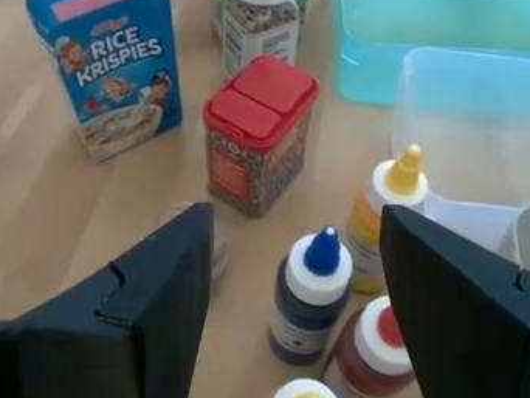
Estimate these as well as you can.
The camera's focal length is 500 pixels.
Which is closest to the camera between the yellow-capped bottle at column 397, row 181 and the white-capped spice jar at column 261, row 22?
The yellow-capped bottle.
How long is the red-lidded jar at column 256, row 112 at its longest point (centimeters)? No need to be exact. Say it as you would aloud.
Ten centimetres.
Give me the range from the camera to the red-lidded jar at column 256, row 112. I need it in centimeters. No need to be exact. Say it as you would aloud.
Twenty-nine centimetres.
